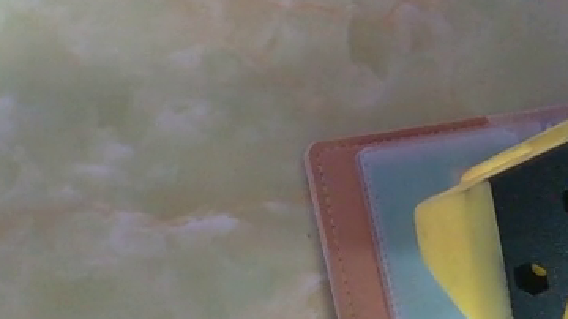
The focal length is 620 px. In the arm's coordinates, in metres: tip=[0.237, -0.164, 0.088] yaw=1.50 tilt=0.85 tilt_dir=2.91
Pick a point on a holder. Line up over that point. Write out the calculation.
Holder: pixel (346, 248)
Spot straight below the gripper: (202, 289)
Error right in the image ≈ 0.040 m
Error up in the image ≈ 0.011 m
Image right, in the arm's axes = (cos(yaw), sin(yaw)) = (cos(1.50), sin(1.50)) = (0.071, 0.997)
Image up, in the arm's axes = (-sin(yaw), cos(yaw)) = (-0.997, 0.071)
Move = error right * image right + error up * image up = 0.040 * (0.071, 0.997) + 0.011 * (-0.997, 0.071) = (-0.008, 0.041) m
Goal = tip + move = (0.237, -0.164) + (-0.008, 0.041) = (0.229, -0.123) m
Length of the move = sqrt((-0.008)^2 + 0.041^2) = 0.042 m
Already lined up (within 0.02 m)? 0.042 >= 0.02, so no
